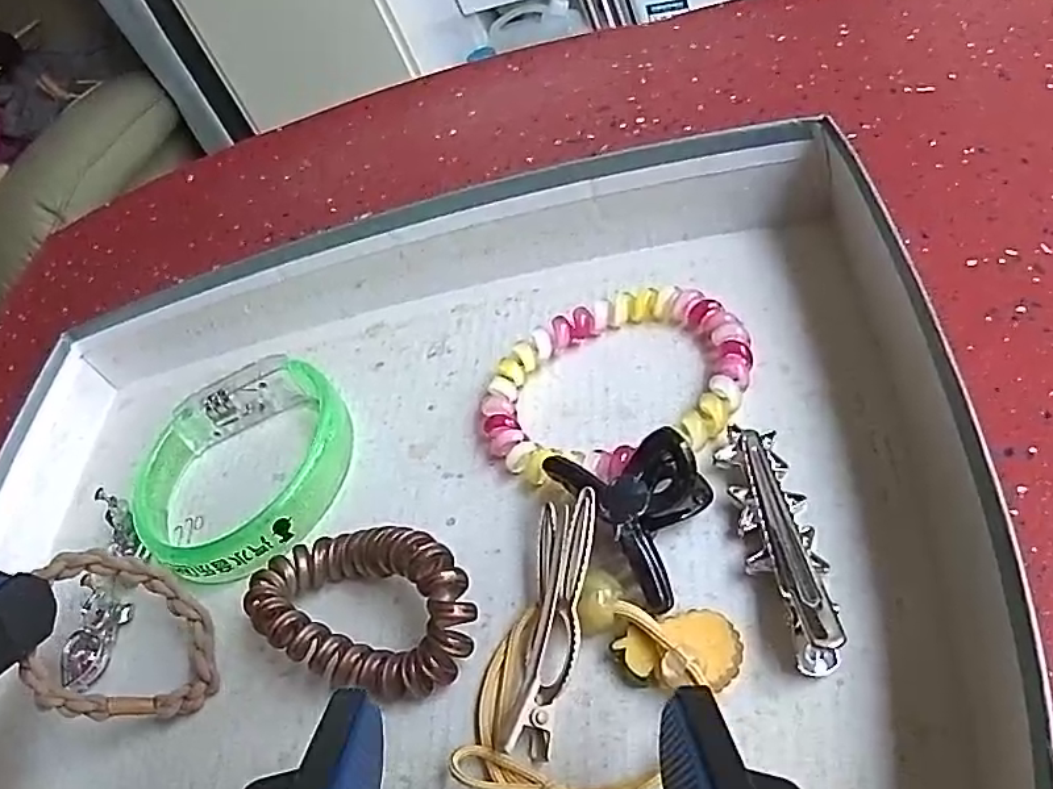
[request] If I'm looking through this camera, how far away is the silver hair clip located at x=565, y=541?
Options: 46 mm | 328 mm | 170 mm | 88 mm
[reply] 170 mm
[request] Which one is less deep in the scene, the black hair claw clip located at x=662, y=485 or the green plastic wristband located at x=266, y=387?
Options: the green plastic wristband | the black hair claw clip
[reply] the black hair claw clip
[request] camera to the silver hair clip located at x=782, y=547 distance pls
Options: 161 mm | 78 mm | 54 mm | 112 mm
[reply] 161 mm
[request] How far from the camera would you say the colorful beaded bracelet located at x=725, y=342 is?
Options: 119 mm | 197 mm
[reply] 197 mm
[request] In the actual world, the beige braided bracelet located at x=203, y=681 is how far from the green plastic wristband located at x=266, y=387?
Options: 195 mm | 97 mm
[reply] 97 mm
